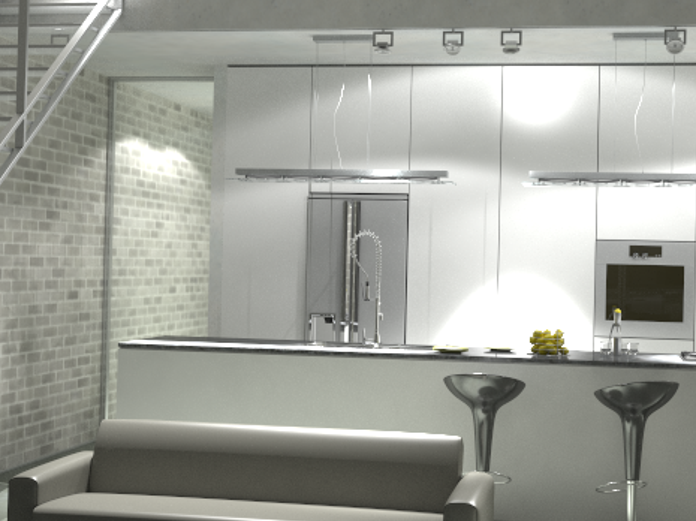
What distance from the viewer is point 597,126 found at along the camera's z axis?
9.59 meters

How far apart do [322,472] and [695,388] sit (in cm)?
252

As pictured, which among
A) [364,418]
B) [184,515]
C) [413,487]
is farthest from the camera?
[364,418]

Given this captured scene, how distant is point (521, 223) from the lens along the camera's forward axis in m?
9.69

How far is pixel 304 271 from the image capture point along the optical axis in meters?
9.99

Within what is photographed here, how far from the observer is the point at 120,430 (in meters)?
6.53

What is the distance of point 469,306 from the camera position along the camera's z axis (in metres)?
9.76

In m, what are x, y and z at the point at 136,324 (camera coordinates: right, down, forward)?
(-1.73, 0.52, 10.92)

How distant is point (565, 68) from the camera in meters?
9.63

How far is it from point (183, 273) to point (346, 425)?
328cm

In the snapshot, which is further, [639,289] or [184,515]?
[639,289]

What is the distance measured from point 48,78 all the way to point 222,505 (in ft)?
9.57

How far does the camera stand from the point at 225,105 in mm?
10115

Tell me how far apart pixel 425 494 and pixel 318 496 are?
0.51m

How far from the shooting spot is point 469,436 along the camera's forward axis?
7852 mm

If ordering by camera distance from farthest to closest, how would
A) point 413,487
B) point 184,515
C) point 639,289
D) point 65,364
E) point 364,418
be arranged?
point 65,364 > point 639,289 > point 364,418 > point 413,487 > point 184,515

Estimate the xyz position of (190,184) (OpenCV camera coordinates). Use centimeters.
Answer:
(-128, -62, 1084)

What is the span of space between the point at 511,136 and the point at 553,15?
65.2 inches

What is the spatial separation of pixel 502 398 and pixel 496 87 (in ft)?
10.5

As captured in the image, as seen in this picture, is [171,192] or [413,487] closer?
[413,487]

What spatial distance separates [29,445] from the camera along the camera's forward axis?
9.64m

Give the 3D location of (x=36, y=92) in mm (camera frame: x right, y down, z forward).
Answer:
(-1752, -948, 7462)

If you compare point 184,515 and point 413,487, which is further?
point 413,487
